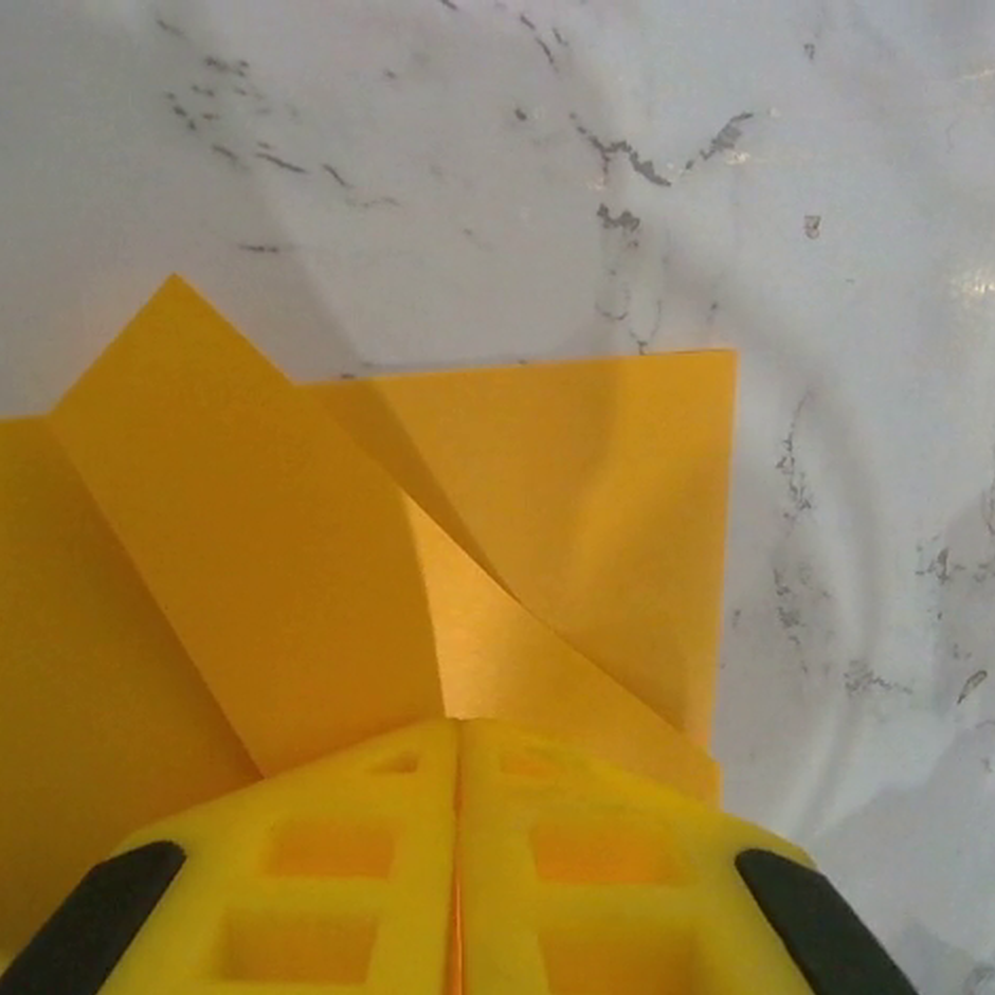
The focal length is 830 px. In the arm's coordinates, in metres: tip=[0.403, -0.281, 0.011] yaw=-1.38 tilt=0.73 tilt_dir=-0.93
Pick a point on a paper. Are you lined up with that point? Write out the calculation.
Paper: pixel (602, 509)
Spot straight below the gripper: (458, 762)
Gap right in the picture ≈ 0.020 m
Gap up in the picture ≈ 0.028 m
Picture right, in the arm's axes = (cos(yaw), sin(yaw)) = (cos(-1.38), sin(-1.38)) = (0.190, -0.982)
Picture up, in the arm's axes = (-sin(yaw), cos(yaw)) = (0.982, 0.190)
Move = gap right × picture right + gap up × picture up = 0.020 × (0.190, -0.982) + 0.028 × (0.982, 0.190) = (0.031, -0.014) m
Target = tip + move = (0.403, -0.281) + (0.031, -0.014) = (0.434, -0.295) m
Distance to move = √(0.031² + (-0.014)²) = 0.034 m
Lined up (within 0.02 m)? 0.034 ≥ 0.02, so no
